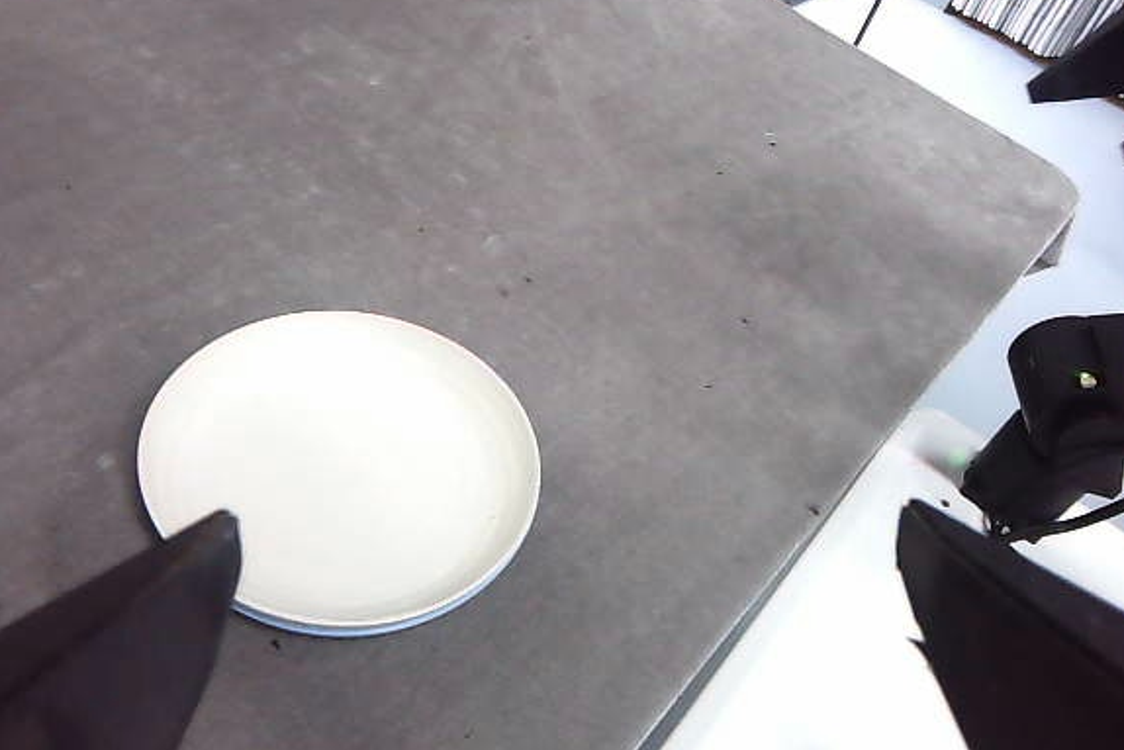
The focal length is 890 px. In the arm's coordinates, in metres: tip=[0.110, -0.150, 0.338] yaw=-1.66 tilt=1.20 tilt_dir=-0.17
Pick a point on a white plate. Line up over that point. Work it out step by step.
White plate: pixel (339, 468)
Spot straight below the gripper: below the picture
Gap right in the picture ≈ -0.070 m
Gap up in the picture ≈ 0.238 m
Picture right, in the arm's axes = (cos(yaw), sin(yaw)) = (cos(-1.66), sin(-1.66)) = (-0.089, -0.996)
Picture up, in the arm's axes = (-sin(yaw), cos(yaw)) = (0.996, -0.089)
Move = gap right · picture right + gap up · picture up = -0.070 · (-0.089, -0.996) + 0.238 · (0.996, -0.089) = (0.243, 0.049) m
Target = tip + move = (0.110, -0.150) + (0.243, 0.049) = (0.353, -0.101) m
Distance to move = √(0.243² + 0.049²) = 0.248 m
Lined up before moving (within 0.02 m)? 0.248 ≥ 0.02, so no
